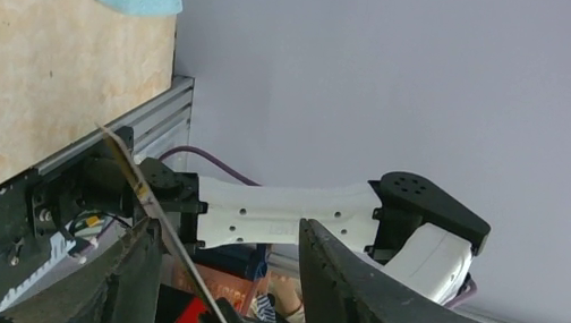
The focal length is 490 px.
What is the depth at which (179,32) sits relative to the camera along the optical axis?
0.79m

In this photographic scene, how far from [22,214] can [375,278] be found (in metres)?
0.45

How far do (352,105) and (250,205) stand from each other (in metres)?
0.32

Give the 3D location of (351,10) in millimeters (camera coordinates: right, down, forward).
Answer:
(92, -215, 714)

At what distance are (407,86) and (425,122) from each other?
0.06 metres

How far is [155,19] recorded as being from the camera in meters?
0.64

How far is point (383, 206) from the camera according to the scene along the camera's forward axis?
0.53 metres

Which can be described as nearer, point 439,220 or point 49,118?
point 49,118

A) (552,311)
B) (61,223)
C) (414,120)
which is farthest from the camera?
(552,311)

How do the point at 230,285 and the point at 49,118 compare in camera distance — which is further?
the point at 230,285

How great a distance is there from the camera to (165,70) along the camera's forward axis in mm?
709

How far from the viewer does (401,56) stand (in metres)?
0.72

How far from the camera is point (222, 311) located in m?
0.17

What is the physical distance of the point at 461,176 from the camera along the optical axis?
0.77 m

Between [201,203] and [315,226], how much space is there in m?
0.36

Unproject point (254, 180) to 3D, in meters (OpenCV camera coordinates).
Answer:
(-0.057, 0.034, 0.866)

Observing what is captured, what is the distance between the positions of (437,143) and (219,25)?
0.38 m

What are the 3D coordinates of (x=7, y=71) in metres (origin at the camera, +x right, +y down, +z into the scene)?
(-0.238, -0.077, 0.393)

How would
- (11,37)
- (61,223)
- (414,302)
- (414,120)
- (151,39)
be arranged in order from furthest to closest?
(414,120), (151,39), (61,223), (11,37), (414,302)

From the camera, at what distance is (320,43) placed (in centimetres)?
74.3

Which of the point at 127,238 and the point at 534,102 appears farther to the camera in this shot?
the point at 534,102

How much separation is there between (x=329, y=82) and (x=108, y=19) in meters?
0.35

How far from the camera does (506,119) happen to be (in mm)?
723
